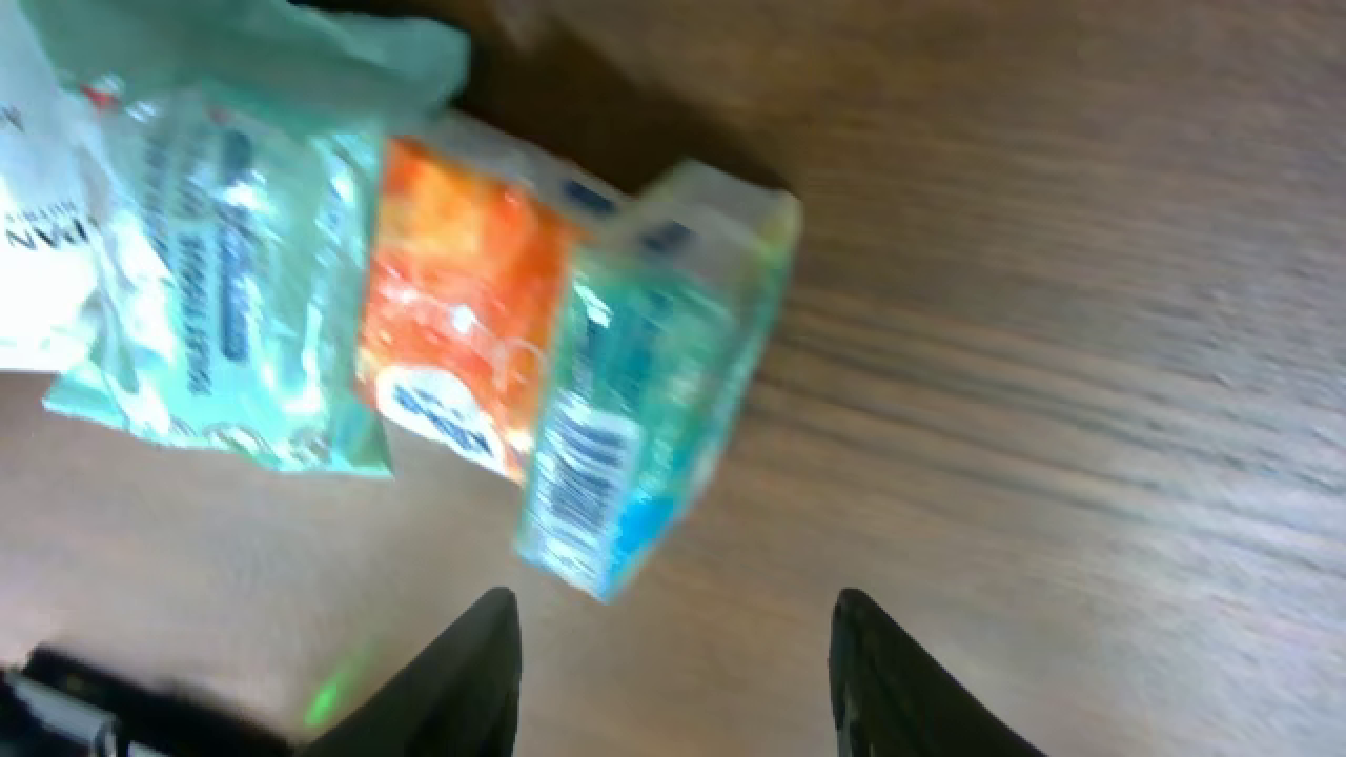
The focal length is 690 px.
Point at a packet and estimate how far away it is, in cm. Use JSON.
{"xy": [680, 274], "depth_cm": 10.1}
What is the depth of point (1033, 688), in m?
0.185
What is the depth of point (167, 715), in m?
0.420
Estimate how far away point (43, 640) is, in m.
0.439
